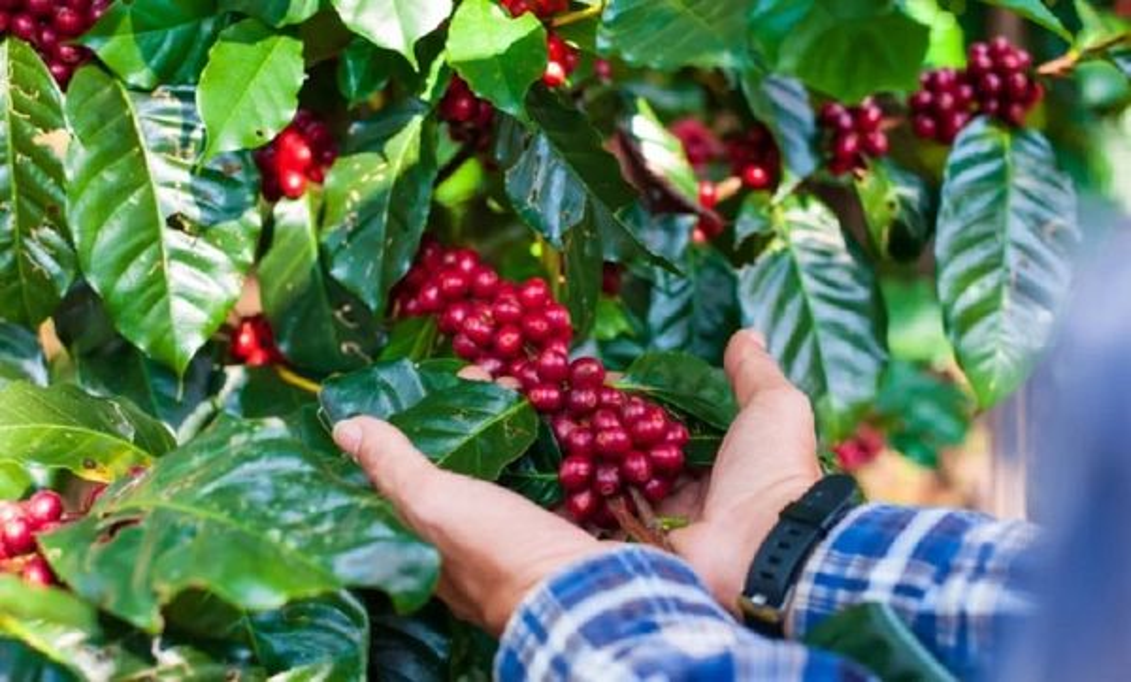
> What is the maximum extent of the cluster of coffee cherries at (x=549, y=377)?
~14.0 centimeters
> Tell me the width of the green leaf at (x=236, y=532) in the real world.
~6.2 centimeters
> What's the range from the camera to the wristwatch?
~90.2 centimeters
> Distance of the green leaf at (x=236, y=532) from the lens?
~81.4 centimeters
